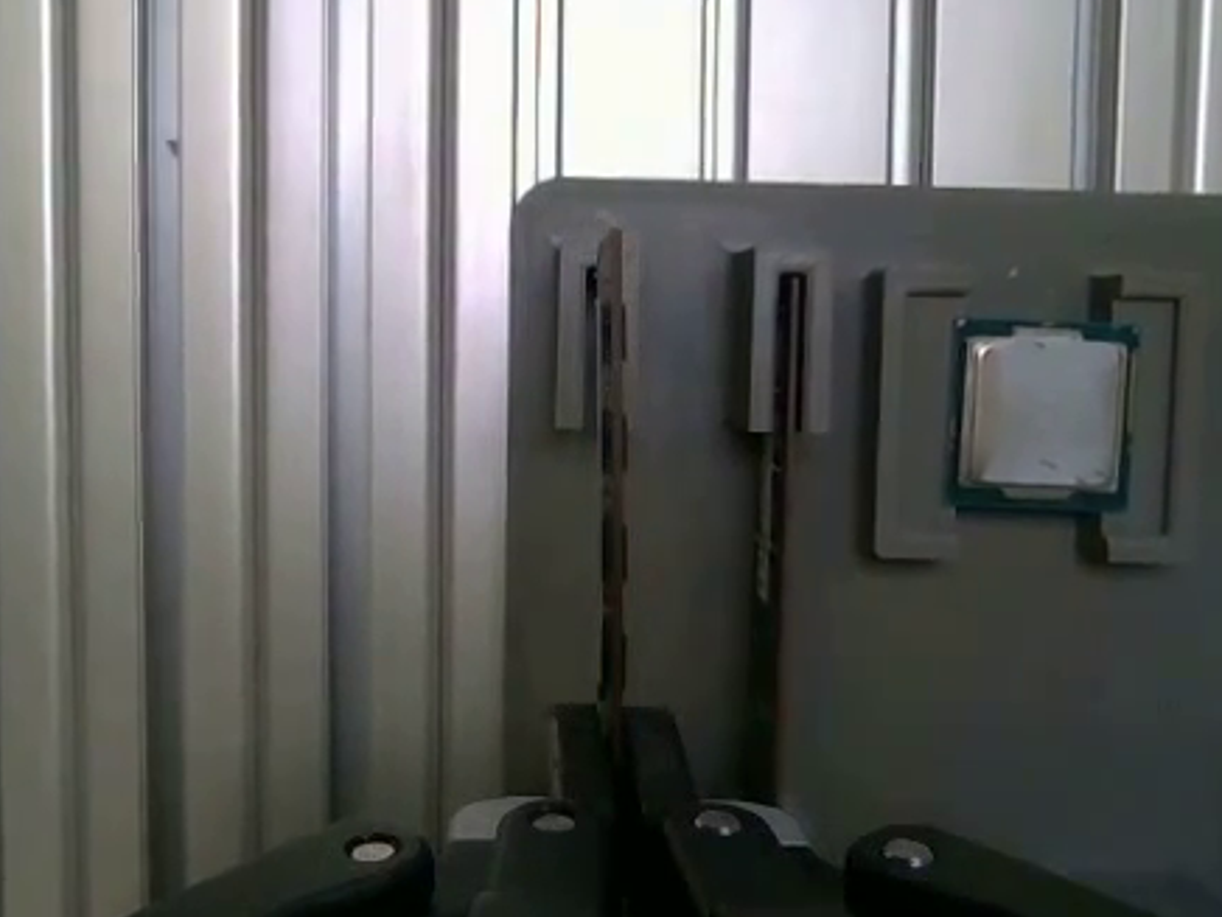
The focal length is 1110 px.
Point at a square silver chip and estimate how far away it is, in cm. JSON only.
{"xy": [1044, 427], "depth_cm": 21.8}
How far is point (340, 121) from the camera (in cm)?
23.2
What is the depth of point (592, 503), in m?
0.23
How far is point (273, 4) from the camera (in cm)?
23.1
